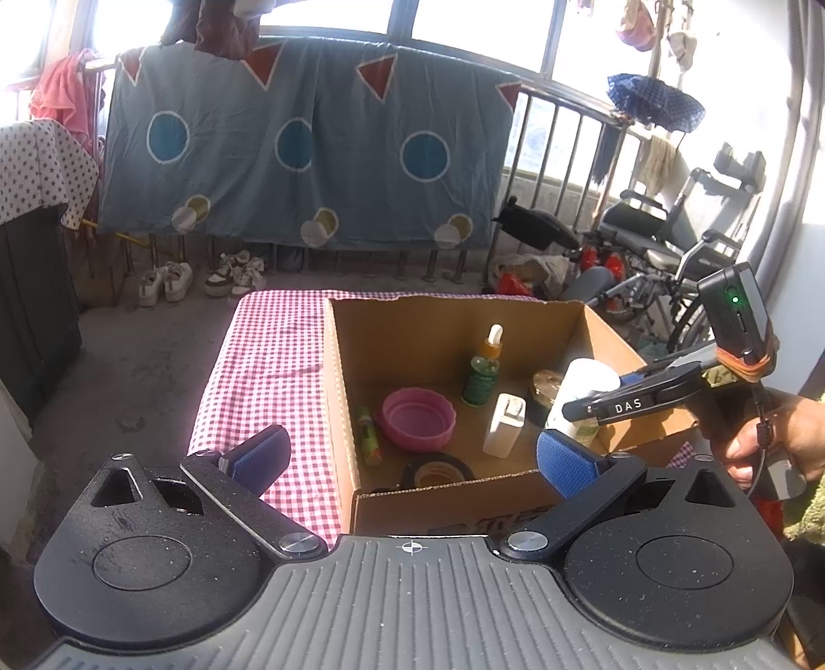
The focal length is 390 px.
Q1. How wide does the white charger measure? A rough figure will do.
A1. 3 centimetres

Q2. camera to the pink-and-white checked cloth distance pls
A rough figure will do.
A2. 39 centimetres

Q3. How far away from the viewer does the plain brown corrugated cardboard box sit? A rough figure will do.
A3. 38 centimetres

